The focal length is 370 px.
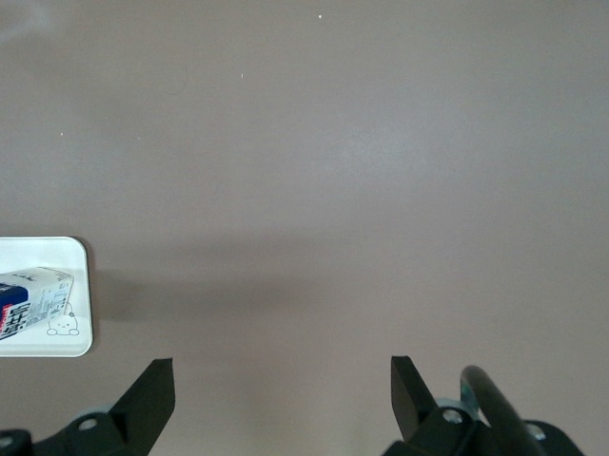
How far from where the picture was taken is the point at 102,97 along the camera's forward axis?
0.61 metres

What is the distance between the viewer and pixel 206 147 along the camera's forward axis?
618mm

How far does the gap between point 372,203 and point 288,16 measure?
0.33 metres

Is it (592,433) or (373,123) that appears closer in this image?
(373,123)

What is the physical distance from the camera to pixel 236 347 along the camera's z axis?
0.66 m

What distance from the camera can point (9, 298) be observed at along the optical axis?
511 mm

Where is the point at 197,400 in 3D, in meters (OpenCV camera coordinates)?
(-0.201, 0.315, 0.672)

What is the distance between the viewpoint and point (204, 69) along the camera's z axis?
603 mm

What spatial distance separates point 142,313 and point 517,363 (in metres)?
0.67

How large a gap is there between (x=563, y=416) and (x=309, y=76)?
74.0 centimetres

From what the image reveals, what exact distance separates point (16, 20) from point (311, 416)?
0.84m

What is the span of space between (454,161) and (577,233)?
0.24 meters

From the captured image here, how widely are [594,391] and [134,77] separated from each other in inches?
37.74

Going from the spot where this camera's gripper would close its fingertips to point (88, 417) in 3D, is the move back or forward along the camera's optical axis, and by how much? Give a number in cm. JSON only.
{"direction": "back", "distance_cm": 5.9}

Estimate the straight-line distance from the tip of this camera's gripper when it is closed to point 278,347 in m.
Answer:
0.51

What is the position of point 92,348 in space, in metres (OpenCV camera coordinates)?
(-0.392, 0.218, 0.668)

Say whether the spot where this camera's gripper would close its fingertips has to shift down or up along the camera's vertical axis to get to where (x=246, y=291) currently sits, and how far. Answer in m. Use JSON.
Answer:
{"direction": "down", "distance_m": 0.048}

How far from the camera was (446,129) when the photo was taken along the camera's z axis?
599 mm

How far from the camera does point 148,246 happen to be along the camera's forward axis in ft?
2.11

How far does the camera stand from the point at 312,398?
0.66m

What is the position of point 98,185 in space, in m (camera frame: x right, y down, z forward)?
(-0.361, -0.076, 0.633)

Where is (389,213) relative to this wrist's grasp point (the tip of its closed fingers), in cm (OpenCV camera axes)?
(15.0, -8.7, 45.5)

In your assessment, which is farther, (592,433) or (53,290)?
(592,433)

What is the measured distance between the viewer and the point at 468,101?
0.59m
